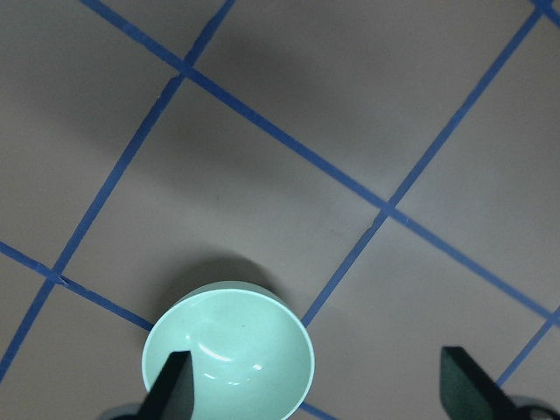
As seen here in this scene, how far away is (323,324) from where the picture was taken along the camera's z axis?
1.399 feet

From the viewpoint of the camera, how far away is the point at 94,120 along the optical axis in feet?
1.190

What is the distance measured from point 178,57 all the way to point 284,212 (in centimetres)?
17.0

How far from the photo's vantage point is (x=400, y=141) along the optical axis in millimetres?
391

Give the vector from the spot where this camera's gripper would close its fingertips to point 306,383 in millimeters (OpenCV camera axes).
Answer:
(9, 92, 191)

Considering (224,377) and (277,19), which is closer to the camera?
(277,19)

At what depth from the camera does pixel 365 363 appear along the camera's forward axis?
44.1 cm

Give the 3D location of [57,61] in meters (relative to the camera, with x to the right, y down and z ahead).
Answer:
(-0.194, -0.130, 0.349)

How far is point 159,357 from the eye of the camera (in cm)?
36.0

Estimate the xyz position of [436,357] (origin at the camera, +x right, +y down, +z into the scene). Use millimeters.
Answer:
(169, 160, 445)

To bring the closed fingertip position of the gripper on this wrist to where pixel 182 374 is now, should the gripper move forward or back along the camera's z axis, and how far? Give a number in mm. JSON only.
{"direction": "back", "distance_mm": 29}

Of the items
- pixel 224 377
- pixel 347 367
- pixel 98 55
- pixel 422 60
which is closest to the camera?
pixel 98 55

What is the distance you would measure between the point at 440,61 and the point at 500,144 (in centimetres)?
10.2

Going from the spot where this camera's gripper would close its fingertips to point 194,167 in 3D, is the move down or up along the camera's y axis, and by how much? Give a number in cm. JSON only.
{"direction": "up", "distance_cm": 9.9}

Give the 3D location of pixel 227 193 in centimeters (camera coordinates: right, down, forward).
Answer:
(-5.2, -1.7, 38.8)

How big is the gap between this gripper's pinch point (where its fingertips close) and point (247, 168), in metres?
0.249

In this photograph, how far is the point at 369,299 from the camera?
16.72 inches

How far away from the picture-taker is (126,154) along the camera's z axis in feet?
1.219

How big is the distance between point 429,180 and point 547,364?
26.1 centimetres

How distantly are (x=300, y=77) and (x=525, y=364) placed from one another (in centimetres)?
39.9

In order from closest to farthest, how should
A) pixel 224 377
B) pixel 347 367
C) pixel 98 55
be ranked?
pixel 98 55, pixel 224 377, pixel 347 367

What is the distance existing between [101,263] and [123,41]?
205 millimetres

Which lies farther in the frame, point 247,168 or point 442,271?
point 442,271

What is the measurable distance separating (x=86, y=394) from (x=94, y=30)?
1.165 feet

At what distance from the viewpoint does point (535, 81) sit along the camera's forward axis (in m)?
0.390

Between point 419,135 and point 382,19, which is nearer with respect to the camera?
point 382,19

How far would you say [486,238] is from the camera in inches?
16.54
